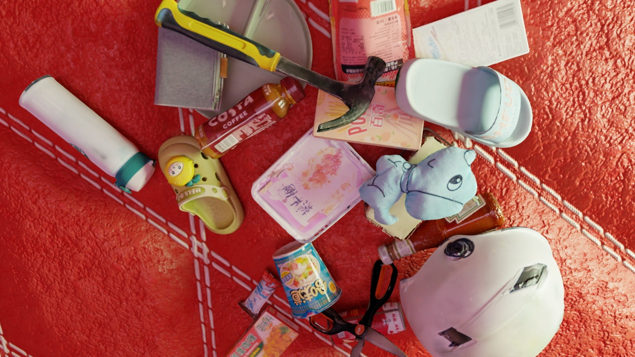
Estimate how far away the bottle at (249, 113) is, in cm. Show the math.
Opposite edges: (200, 149), (301, 84)
True size ≈ 18.0 cm
Size in the image = √((301 − 200)² + (149 − 84)²) = 120 px
Focal length ≈ 460 px
Depth = focal length × true size / size in the image = 460 × 18.0 / 120 = 69.0 cm
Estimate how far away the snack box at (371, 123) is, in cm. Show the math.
Opposite edges: (316, 107), (424, 121)
True size ≈ 15.8 cm
Size in the image = √((424 − 316)² + (121 − 107)²) = 109 px
Depth = focal length × true size / size in the image = 460 × 15.8 / 109 = 66.7 cm
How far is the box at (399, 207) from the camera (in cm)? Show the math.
Opposite edges: (450, 143), (382, 230)
True size ≈ 17.4 cm
Size in the image = √((450 − 382)² + (230 − 143)²) = 110 px
Depth = focal length × true size / size in the image = 460 × 17.4 / 110 = 72.8 cm
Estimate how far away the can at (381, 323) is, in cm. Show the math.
Opposite edges: (331, 336), (404, 322)
True size ≈ 13.3 cm
Size in the image = √((404 − 331)² + (336 − 322)²) = 74 px
Depth = focal length × true size / size in the image = 460 × 13.3 / 74 = 82.7 cm
